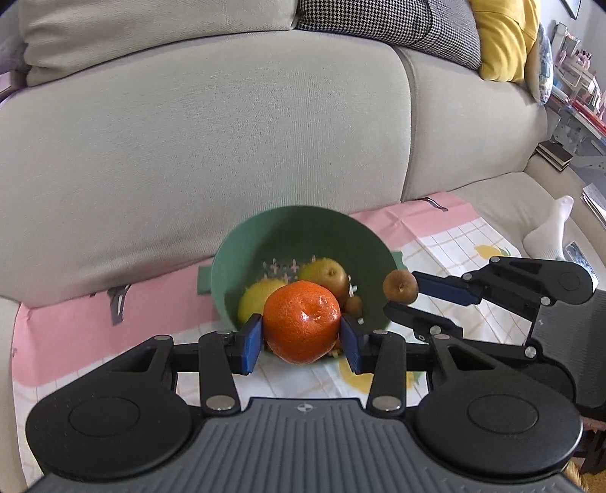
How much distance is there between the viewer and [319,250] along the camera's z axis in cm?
37.4

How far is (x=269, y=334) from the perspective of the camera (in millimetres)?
135

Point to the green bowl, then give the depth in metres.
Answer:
(265, 242), 0.350 metres

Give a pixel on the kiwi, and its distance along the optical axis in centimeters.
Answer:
(399, 286), 18.4 centimeters

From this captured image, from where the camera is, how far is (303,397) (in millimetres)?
270

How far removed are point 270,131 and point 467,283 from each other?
0.297 metres

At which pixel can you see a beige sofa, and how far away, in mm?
(189,132), 299 mm

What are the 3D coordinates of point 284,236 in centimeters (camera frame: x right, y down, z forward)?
(-2.5, -2.1, 35.7)

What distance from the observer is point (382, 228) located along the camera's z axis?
0.439 metres

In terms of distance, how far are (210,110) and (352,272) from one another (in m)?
0.271

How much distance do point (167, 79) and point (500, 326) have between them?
567 millimetres

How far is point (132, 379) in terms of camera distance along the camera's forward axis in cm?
6.3

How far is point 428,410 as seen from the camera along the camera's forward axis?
5.5 cm

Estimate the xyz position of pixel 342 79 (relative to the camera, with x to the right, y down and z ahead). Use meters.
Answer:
(0.057, -0.256, 0.360)

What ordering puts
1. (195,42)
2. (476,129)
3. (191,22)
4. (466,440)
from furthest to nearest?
(476,129) > (195,42) > (191,22) > (466,440)

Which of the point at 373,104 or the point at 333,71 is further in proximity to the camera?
the point at 373,104

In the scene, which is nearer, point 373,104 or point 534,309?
point 534,309

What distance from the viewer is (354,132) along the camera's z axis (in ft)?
1.333

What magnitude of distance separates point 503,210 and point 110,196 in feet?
2.510

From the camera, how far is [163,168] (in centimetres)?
30.3
